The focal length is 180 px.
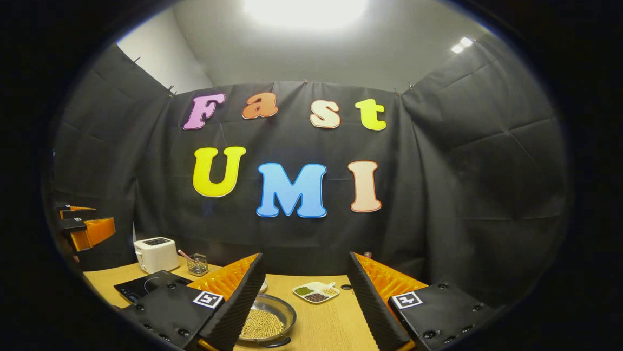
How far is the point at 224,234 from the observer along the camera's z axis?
32.01 inches

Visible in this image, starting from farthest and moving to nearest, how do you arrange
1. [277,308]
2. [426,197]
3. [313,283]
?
[426,197] > [313,283] > [277,308]

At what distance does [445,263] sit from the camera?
1.739 ft

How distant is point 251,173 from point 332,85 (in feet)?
3.026

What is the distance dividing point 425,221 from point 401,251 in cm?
22.7

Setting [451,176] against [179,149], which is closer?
[451,176]

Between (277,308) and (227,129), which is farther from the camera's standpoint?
(227,129)

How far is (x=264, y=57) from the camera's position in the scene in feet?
5.814

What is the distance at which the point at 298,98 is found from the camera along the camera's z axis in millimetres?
1068

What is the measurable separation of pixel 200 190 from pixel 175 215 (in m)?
0.252

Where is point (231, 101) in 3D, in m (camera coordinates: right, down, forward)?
(-0.558, -0.602, 1.035)

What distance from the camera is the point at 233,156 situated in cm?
91.8

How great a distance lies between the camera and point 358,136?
3.262ft

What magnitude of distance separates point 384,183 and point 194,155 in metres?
1.132

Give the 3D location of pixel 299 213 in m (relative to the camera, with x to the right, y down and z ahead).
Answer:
(-0.060, 0.215, 0.860)

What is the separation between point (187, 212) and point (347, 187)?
3.048 feet

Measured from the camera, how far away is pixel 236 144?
0.942 m

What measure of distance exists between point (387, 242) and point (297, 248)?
19.26 inches

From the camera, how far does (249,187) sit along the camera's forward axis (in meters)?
0.884

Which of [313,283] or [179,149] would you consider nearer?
[313,283]

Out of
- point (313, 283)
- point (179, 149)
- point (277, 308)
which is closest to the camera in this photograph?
point (277, 308)

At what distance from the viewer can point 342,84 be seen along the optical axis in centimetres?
114.9

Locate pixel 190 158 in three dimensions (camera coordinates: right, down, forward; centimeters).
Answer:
(-73.3, -12.6, 87.0)
